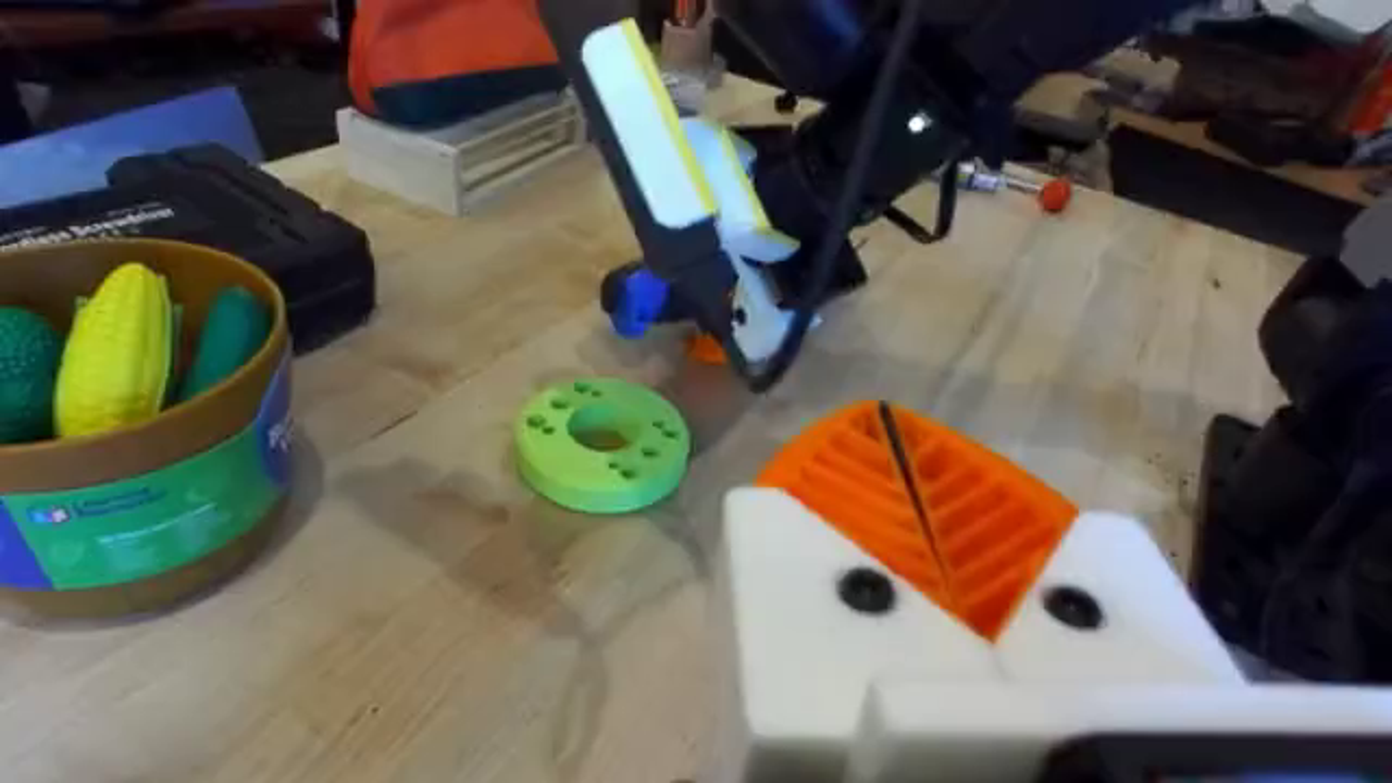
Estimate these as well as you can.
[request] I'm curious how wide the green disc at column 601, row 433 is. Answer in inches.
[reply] ~3.3 inches.
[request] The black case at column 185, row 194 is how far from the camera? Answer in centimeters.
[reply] ~45.3 centimeters.
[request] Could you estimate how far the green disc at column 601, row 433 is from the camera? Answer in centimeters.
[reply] ~42.2 centimeters.
